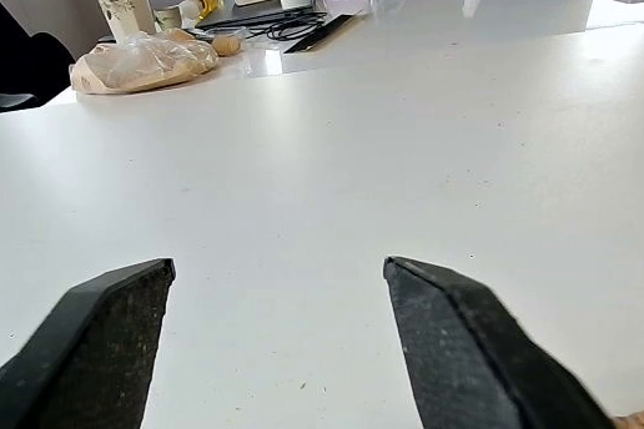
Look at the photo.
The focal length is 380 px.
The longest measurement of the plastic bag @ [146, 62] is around 23.6 centimeters.
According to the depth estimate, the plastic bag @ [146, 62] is 57.4 centimeters from the camera.
